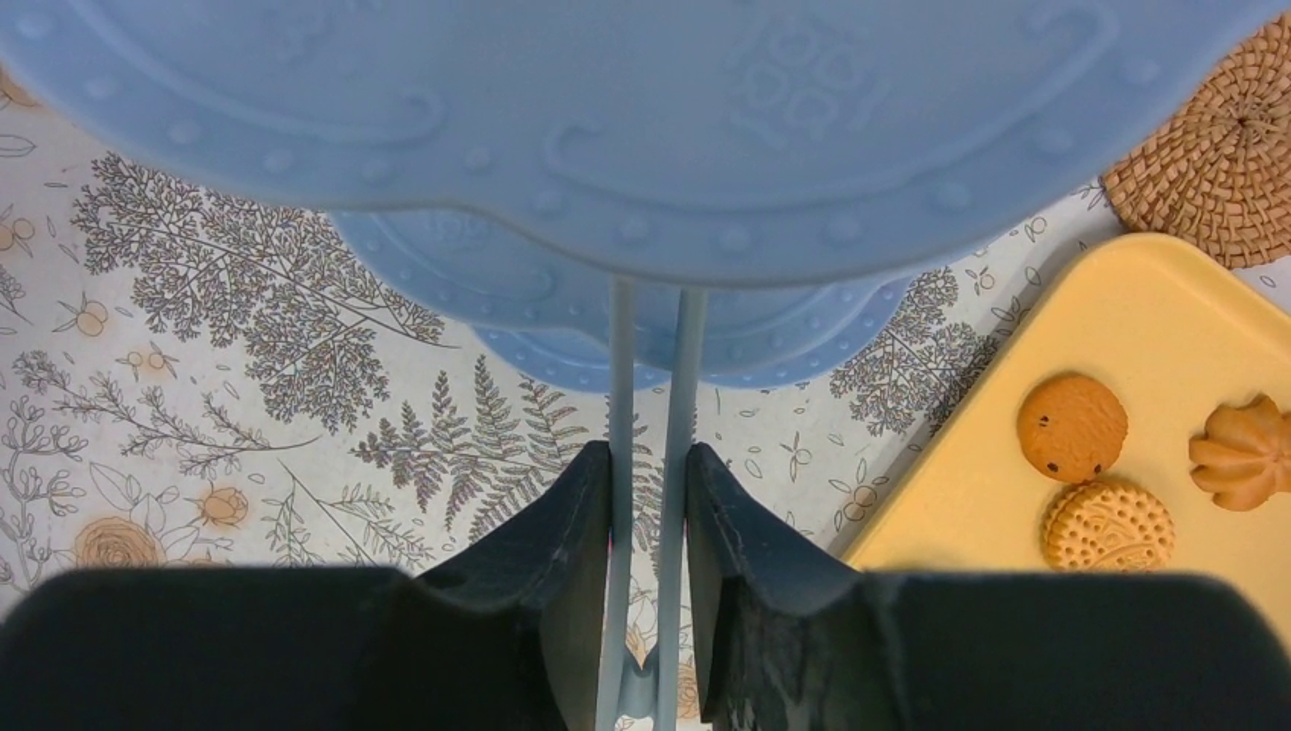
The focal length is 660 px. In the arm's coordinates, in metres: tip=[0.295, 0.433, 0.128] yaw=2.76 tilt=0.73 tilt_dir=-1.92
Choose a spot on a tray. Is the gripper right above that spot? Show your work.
Tray: pixel (1150, 320)
Where the gripper would land: (660, 376)
Gap right in the image ≈ 0.193 m
Gap up in the image ≈ 0.021 m
Image right, in the arm's axes = (cos(yaw), sin(yaw)) = (cos(2.76), sin(2.76)) = (-0.928, 0.372)
Image up, in the arm's axes = (-sin(yaw), cos(yaw)) = (-0.372, -0.928)
Move = gap right * image right + gap up * image up = 0.193 * (-0.928, 0.372) + 0.021 * (-0.372, -0.928) = (-0.187, 0.052) m
Target = tip + move = (0.295, 0.433) + (-0.187, 0.052) = (0.108, 0.485) m
Distance to move = sqrt((-0.187)^2 + 0.052^2) = 0.194 m
Lined up (within 0.02 m)? 0.194 >= 0.02, so no
